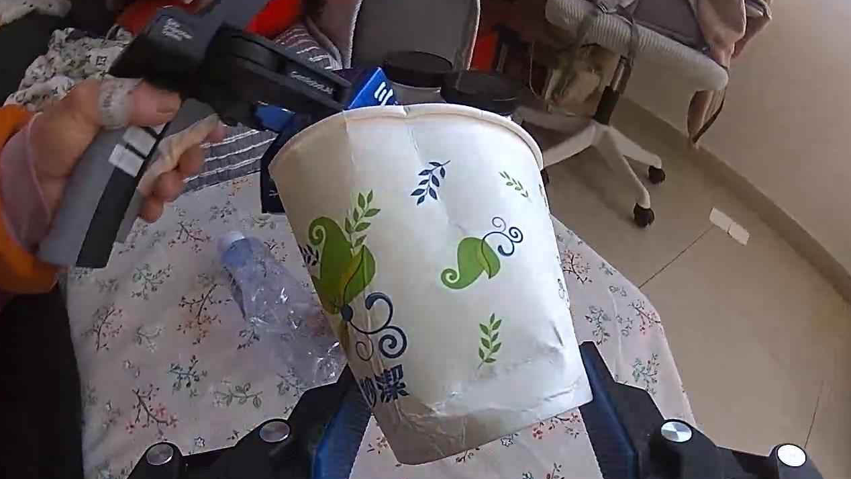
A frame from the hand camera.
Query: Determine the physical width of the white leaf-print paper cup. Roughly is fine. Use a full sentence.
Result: The breadth of the white leaf-print paper cup is about 6 centimetres.
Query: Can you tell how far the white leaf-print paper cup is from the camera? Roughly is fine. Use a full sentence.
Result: From where the picture was taken, the white leaf-print paper cup is about 9 centimetres away.
